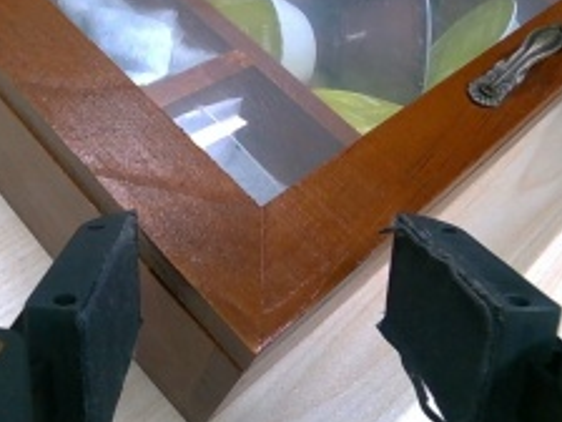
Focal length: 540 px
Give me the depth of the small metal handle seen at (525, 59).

16.8 cm

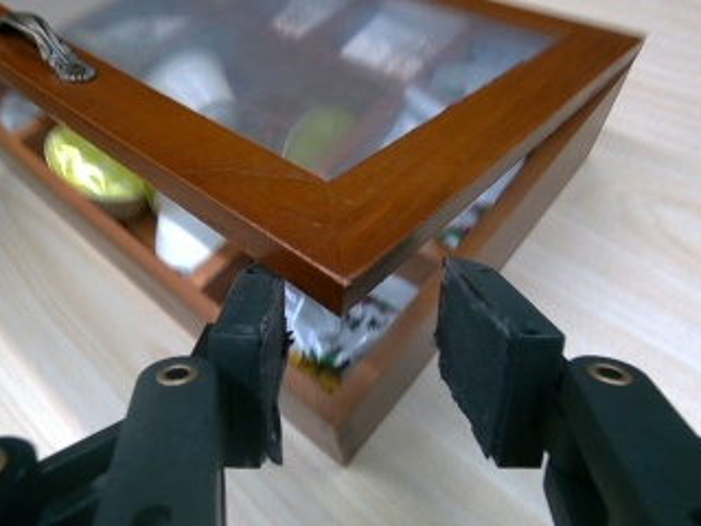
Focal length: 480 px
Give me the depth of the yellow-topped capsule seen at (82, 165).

19.9 cm

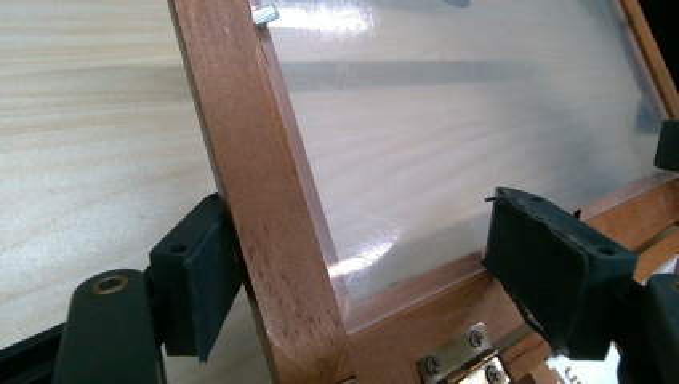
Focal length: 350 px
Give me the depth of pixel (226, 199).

7.3 cm

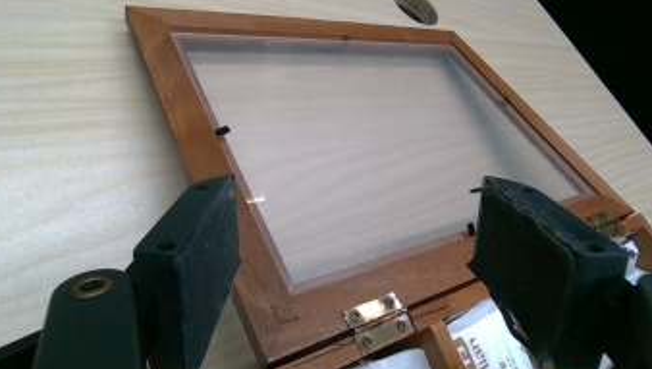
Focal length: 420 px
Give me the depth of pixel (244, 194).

16.3 cm

